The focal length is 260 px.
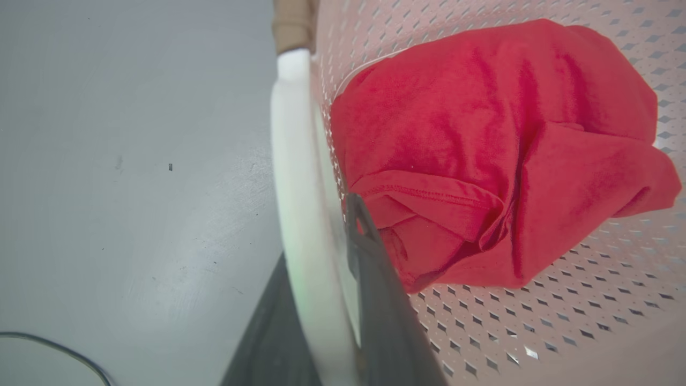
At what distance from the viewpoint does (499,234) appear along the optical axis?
0.237 m

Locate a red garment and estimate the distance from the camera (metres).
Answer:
(482,133), 0.228 metres

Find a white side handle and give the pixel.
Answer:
[292,133]

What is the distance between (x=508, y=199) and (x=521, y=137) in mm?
57

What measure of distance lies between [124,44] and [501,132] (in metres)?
0.475

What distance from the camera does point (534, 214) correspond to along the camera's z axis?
228 millimetres

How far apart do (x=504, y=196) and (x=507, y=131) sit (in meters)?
0.056

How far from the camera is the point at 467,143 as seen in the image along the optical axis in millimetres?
227

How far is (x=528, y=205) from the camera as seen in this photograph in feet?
0.742

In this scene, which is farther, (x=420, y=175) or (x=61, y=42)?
(x=61, y=42)

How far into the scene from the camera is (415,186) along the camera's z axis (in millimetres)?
225

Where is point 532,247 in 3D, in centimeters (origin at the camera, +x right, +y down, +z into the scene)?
(17.2, 5.7, 23.1)

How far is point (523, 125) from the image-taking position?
22.6cm

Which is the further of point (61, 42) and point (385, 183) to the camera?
point (61, 42)

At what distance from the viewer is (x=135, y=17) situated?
34.9 centimetres

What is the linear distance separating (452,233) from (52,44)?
0.575 metres

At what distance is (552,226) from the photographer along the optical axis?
23.0 cm

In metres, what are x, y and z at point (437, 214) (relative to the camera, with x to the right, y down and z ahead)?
(0.084, 0.026, 0.229)
